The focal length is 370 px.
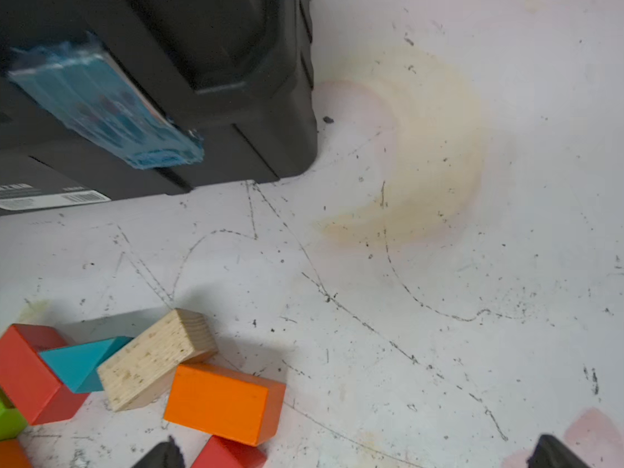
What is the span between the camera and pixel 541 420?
0.19m

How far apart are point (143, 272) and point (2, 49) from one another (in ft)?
0.52

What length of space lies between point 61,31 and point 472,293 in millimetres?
230

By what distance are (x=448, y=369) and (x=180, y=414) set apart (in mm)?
158

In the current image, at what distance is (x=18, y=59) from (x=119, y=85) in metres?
0.04

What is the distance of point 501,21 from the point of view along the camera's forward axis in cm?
27.2

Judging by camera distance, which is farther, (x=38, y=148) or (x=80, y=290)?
(x=80, y=290)

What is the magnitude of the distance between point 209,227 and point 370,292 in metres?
0.13

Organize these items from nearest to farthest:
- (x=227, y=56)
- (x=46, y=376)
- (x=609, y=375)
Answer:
1. (x=227, y=56)
2. (x=609, y=375)
3. (x=46, y=376)

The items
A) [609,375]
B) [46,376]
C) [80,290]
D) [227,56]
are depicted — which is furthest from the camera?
[80,290]

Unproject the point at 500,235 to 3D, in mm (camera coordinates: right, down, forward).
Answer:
(121, 1, 228)

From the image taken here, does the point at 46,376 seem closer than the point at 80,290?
Yes

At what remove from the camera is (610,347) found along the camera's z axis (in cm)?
19.3

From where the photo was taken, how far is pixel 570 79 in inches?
9.63

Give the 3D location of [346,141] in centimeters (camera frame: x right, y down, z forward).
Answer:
(2.7, -6.3, 27.6)

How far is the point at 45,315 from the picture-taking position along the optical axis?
301mm

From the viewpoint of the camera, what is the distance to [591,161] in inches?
8.86

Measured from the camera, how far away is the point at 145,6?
0.14m

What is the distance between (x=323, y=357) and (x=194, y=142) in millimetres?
140

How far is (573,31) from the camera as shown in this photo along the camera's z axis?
25.4 cm

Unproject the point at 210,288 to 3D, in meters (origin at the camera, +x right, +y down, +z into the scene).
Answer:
(-0.069, 0.036, 0.271)

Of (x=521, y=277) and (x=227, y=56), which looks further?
(x=521, y=277)

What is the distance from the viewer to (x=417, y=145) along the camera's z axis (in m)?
0.26
